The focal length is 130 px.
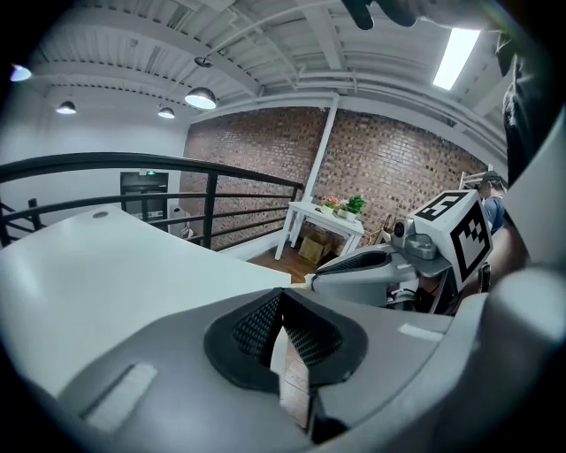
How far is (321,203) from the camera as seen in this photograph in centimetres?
211.7

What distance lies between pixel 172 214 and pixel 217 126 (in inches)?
161.08

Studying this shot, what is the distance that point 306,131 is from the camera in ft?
6.74

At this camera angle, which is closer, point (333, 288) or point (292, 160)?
point (333, 288)

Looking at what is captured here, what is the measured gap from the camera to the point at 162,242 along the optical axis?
29.7cm

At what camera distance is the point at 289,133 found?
220.2 centimetres

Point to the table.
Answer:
(116,257)

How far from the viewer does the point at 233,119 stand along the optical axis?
282.1 centimetres

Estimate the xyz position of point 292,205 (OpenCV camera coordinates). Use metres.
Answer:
(0.083, -0.199, 1.430)

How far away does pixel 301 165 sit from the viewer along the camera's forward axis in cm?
220.5

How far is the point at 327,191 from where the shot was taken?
2040 mm

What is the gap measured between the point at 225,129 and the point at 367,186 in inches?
144.37

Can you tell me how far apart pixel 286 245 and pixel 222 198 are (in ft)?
7.61

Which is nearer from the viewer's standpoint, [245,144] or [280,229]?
[280,229]

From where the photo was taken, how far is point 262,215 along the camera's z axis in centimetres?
276.9

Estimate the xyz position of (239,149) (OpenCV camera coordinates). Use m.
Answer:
(-1.074, -1.782, 2.836)

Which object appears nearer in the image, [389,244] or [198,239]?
[389,244]

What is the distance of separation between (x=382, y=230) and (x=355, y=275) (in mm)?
2011
